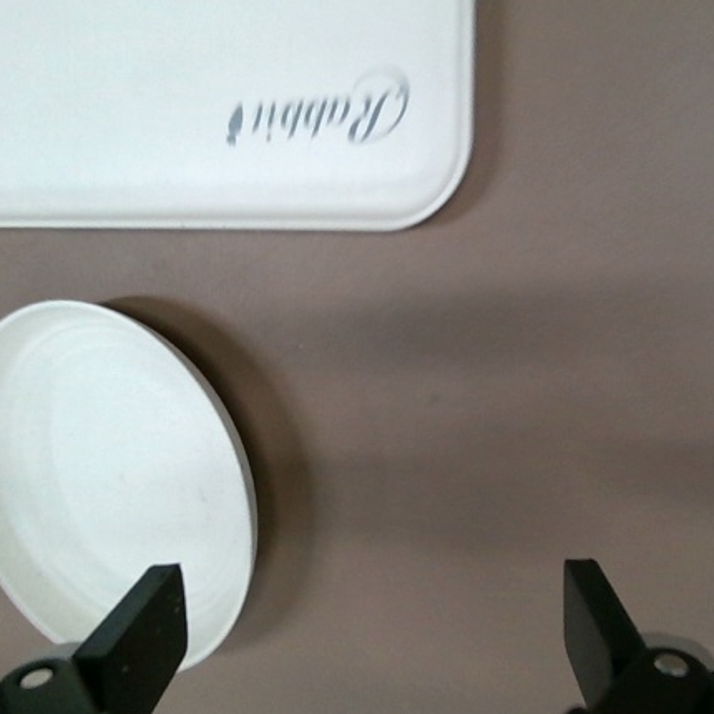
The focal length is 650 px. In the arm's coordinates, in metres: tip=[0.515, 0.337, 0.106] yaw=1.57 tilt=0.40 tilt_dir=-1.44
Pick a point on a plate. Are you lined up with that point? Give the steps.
Plate: at (102, 460)
Spot straight below the gripper: (491, 443)
Error right in the image ≈ -0.211 m
Error up in the image ≈ -0.032 m
Image right, in the arm's axes = (cos(yaw), sin(yaw)) = (cos(1.57), sin(1.57)) = (0.001, 1.000)
Image up, in the arm's axes = (-sin(yaw), cos(yaw)) = (-1.000, 0.001)
Move = error right × image right + error up × image up = -0.211 × (0.001, 1.000) + (-0.032) × (-1.000, 0.001) = (0.032, -0.211) m
Target = tip + move = (0.515, 0.337) + (0.032, -0.211) = (0.547, 0.126) m
Length of the move = √(0.032² + (-0.211)²) = 0.213 m
Lined up (within 0.02 m)? 0.213 ≥ 0.02, so no
